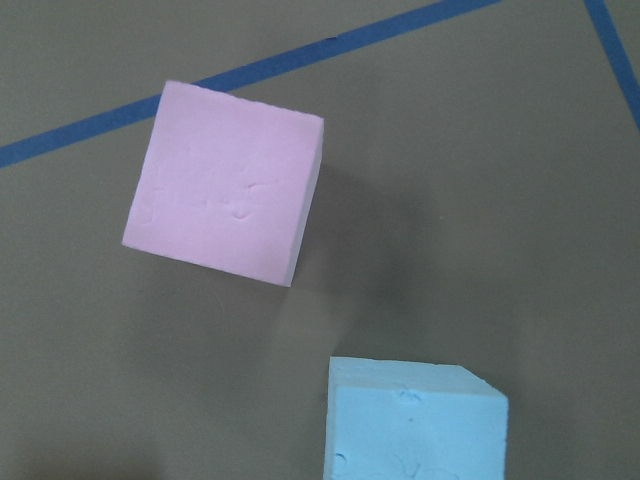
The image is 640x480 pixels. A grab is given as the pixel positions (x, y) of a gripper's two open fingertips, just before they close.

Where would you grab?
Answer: [[208, 296], [267, 100]]

